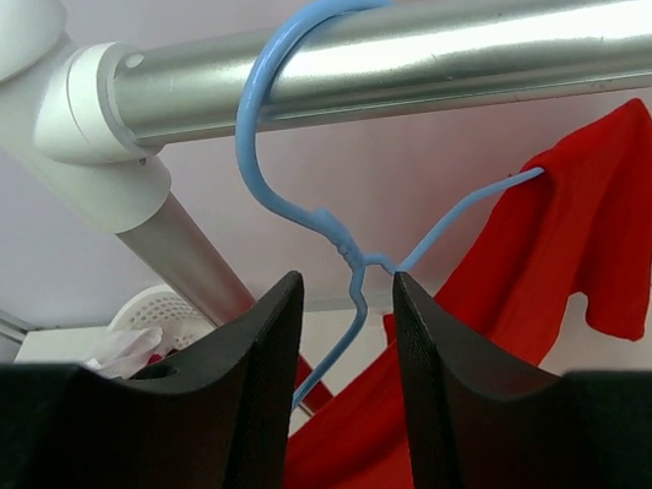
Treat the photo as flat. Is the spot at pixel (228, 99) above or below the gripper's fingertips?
Above
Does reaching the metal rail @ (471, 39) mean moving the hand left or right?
Right
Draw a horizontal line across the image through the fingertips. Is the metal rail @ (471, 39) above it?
Yes
